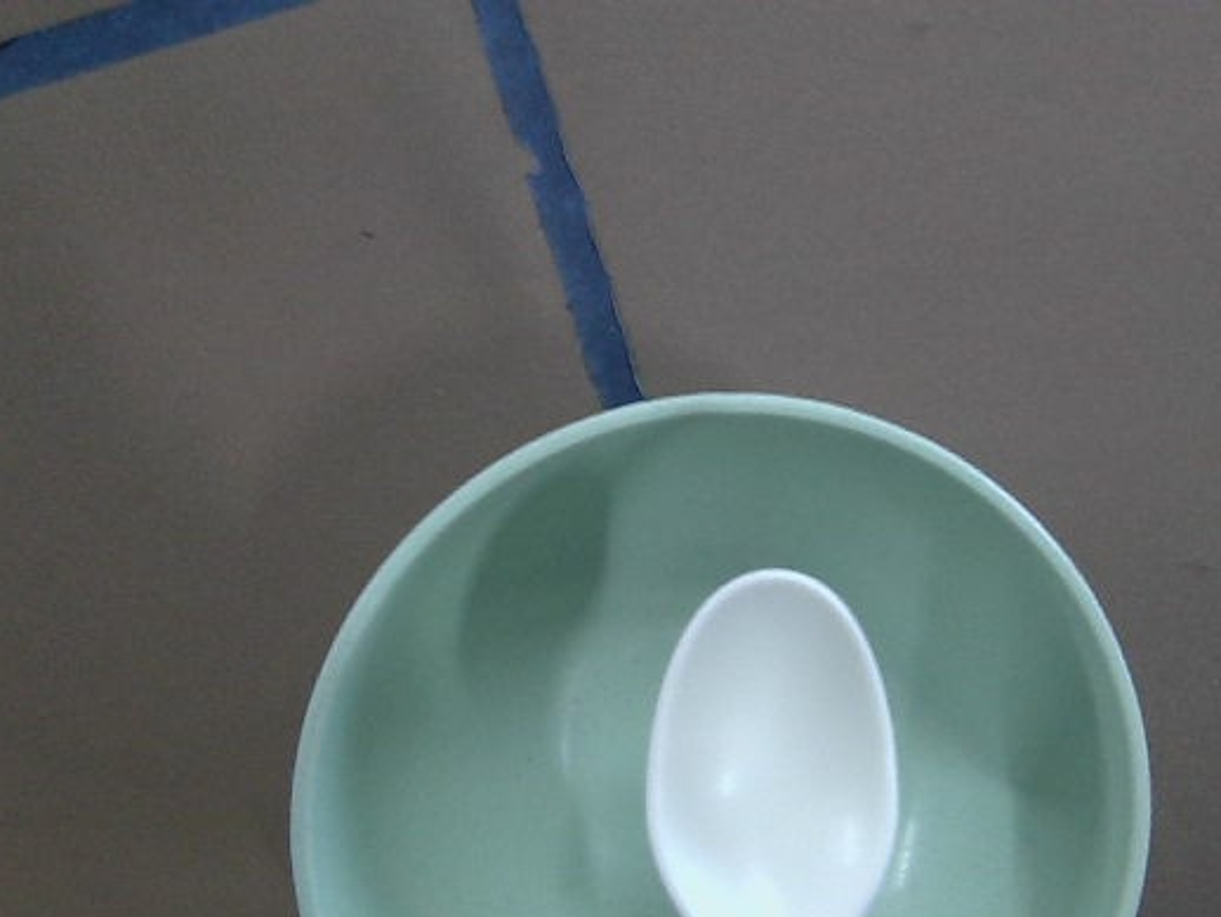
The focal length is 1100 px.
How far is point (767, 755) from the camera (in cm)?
15.5
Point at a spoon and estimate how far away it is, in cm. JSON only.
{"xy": [774, 755], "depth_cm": 15.5}
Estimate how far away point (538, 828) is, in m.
0.209
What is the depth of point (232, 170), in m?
0.208
